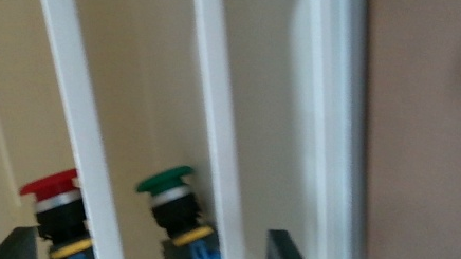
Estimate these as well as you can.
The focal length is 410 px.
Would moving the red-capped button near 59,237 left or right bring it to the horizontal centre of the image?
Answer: Right
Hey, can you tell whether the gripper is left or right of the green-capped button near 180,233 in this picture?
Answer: Left
